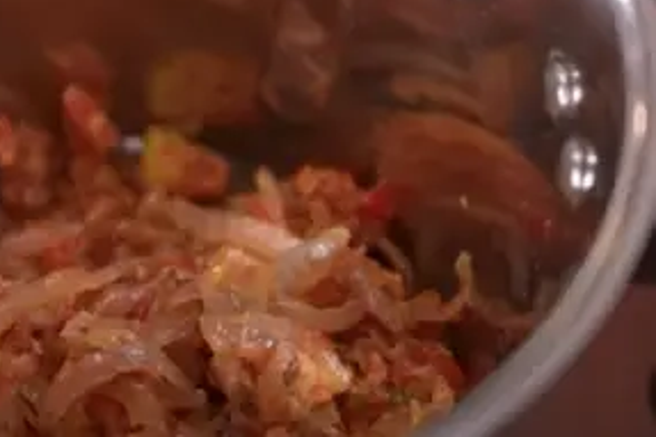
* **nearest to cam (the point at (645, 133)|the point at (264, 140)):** point at (645, 133)
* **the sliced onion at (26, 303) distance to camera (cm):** 33.0
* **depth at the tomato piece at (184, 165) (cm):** 35.9
